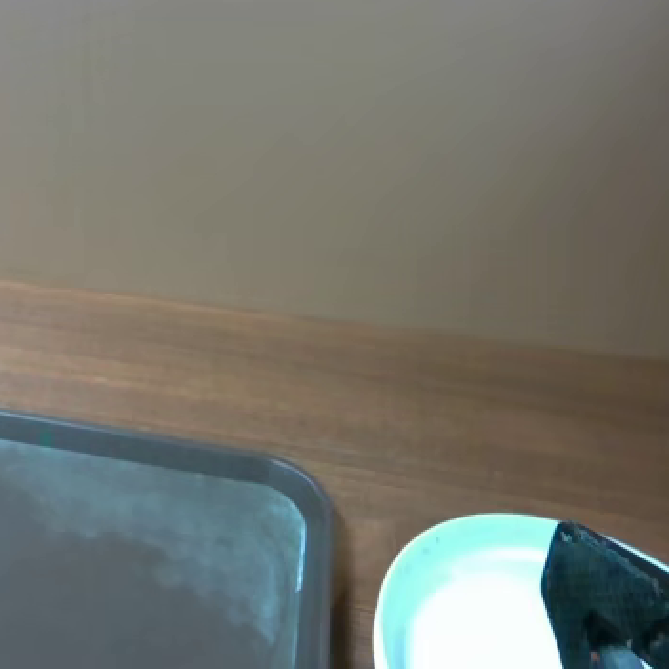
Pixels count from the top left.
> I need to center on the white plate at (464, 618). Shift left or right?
right
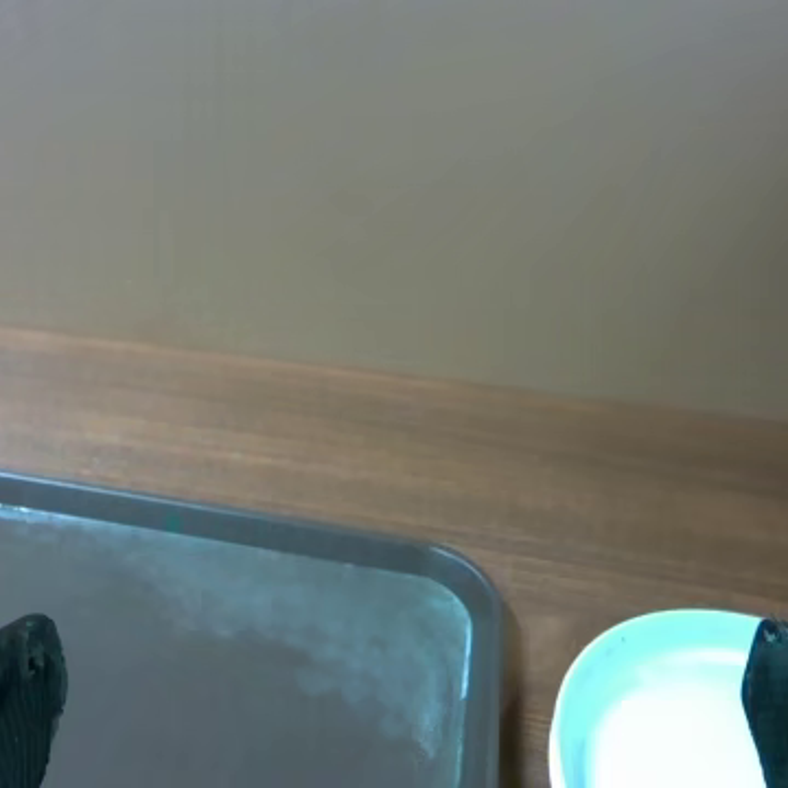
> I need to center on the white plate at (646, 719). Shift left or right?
right
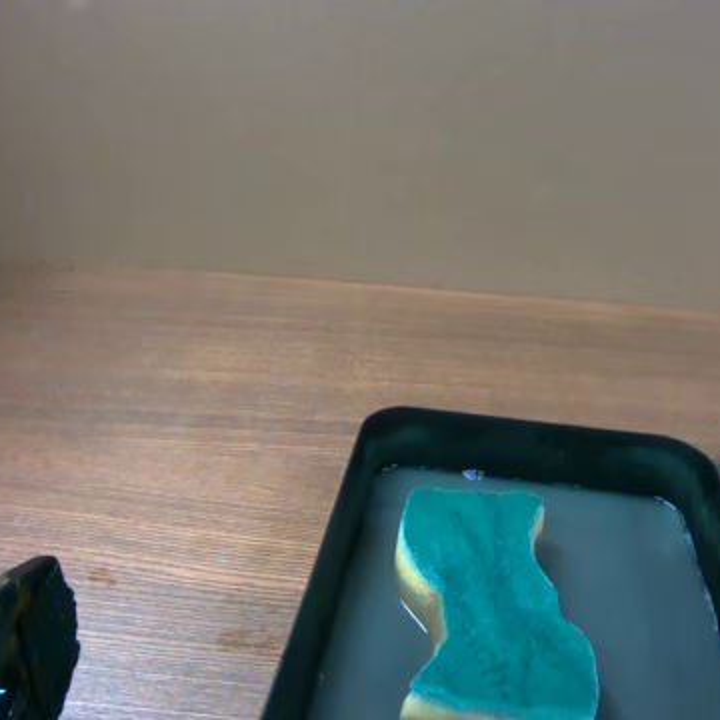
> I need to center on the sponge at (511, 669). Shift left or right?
right
